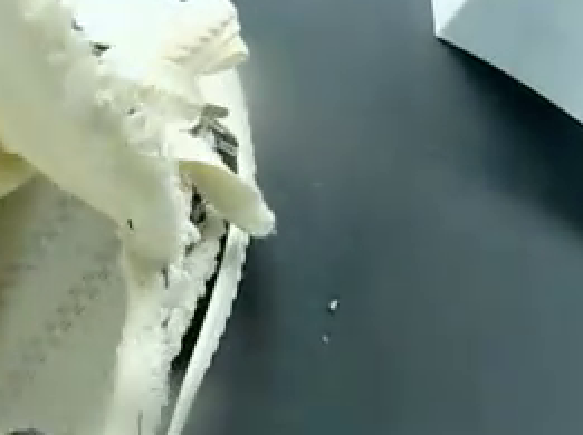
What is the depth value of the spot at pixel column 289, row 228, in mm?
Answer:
Roughly 182 mm.
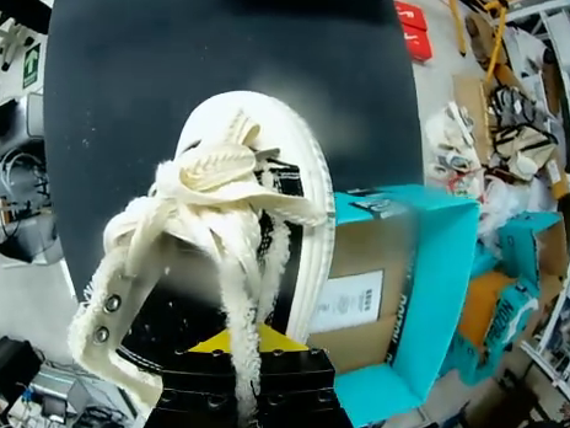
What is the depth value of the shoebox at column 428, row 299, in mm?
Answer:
Roughly 385 mm.
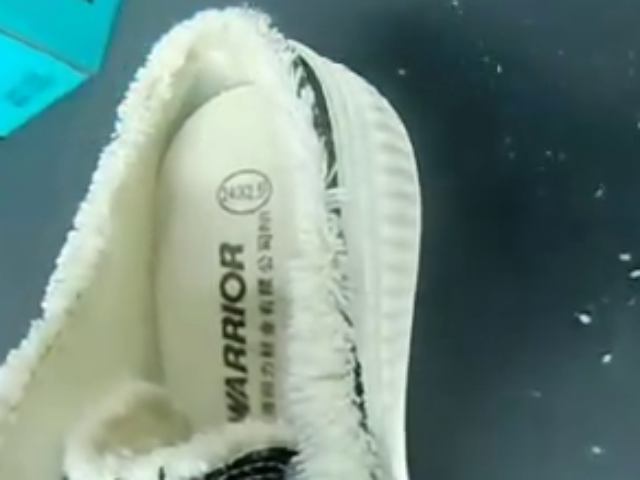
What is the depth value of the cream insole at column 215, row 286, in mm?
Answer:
Roughly 112 mm.
